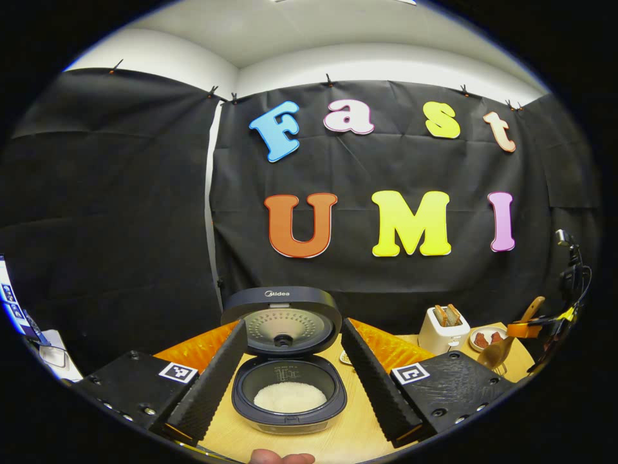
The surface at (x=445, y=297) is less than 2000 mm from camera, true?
yes
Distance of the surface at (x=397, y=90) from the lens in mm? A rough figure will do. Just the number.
729
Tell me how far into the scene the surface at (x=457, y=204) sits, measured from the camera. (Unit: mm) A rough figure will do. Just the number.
683
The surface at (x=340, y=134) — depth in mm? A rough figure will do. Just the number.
828
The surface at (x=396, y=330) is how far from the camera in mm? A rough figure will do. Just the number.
733
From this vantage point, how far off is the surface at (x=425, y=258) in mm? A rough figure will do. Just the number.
723
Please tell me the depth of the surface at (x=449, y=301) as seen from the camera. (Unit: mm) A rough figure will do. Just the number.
669
